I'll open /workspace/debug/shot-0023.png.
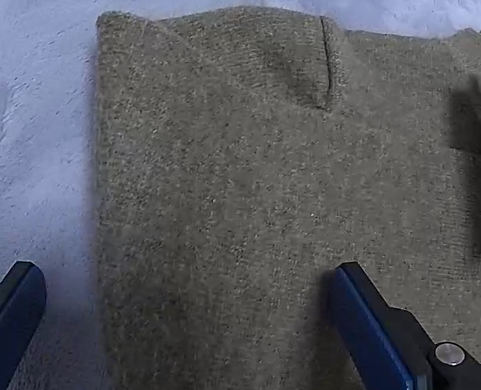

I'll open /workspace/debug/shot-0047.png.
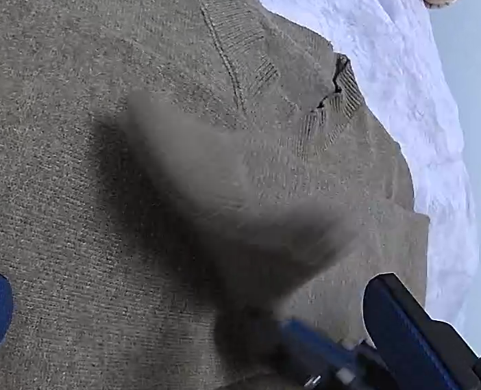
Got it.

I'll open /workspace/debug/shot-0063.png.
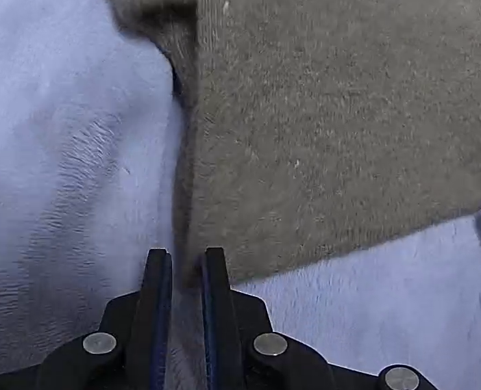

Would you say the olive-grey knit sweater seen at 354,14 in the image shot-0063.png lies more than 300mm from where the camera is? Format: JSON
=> {"result": false}
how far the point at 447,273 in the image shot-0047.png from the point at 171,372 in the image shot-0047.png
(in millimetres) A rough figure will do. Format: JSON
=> {"result_mm": 412}
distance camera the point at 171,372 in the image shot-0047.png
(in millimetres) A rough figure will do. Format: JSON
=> {"result_mm": 166}
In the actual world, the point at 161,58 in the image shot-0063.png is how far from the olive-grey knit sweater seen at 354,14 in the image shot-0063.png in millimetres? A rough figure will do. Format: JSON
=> {"result_mm": 95}
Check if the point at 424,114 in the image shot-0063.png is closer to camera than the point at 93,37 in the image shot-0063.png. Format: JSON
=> {"result": false}
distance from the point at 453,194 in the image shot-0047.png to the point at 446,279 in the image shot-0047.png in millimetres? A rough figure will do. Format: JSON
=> {"result_mm": 116}
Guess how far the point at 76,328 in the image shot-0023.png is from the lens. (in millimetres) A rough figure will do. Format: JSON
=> {"result_mm": 115}
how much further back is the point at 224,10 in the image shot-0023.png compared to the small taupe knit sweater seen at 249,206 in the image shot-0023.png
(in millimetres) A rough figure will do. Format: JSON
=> {"result_mm": 24}
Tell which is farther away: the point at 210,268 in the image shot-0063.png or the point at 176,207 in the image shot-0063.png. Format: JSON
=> {"result": "point at 176,207 in the image shot-0063.png"}
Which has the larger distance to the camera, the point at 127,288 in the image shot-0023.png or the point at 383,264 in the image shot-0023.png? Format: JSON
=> {"result": "point at 383,264 in the image shot-0023.png"}
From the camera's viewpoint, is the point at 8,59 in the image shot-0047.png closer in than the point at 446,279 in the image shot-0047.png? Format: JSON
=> {"result": true}
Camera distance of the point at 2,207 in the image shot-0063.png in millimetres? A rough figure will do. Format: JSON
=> {"result_mm": 114}
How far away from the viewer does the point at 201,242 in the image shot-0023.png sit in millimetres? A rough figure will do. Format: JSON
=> {"result_mm": 123}
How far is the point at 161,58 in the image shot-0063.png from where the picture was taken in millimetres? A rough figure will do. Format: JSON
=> {"result_mm": 141}
